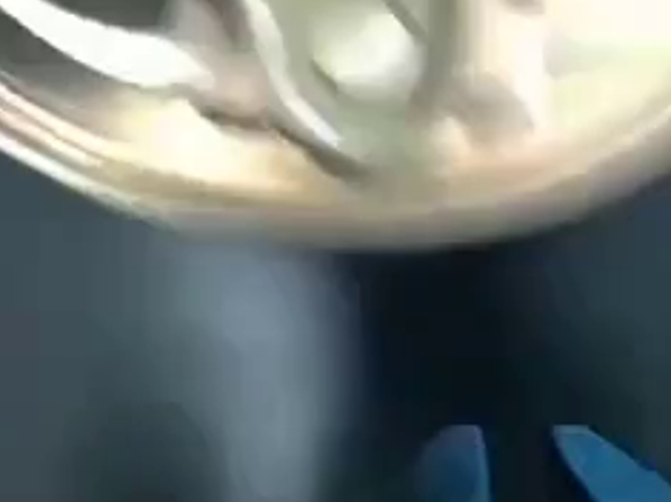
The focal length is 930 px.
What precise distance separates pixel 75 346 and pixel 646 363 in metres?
0.08

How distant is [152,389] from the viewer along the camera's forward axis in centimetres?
12.8

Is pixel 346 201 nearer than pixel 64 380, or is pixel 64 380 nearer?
pixel 346 201

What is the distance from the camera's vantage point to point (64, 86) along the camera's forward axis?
11.0 centimetres

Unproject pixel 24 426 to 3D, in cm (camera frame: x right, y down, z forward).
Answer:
(-4.2, 2.4, 13.0)

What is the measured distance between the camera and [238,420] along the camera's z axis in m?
0.13

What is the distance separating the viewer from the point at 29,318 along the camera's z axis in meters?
0.13

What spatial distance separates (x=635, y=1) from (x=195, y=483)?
83 millimetres

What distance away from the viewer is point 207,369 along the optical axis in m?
0.13

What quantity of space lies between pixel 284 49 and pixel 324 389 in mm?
44

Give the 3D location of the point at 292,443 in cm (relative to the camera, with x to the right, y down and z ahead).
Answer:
(-0.5, 2.6, 12.3)

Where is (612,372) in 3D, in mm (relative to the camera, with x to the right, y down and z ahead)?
(36, 16, 118)

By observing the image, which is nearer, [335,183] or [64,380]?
[335,183]

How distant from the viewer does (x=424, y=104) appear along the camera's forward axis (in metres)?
0.11

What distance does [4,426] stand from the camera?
0.426ft

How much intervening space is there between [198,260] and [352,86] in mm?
37

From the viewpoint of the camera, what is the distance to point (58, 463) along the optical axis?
0.13 metres

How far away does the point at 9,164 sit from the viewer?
0.13 metres

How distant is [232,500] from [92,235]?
1.61 inches
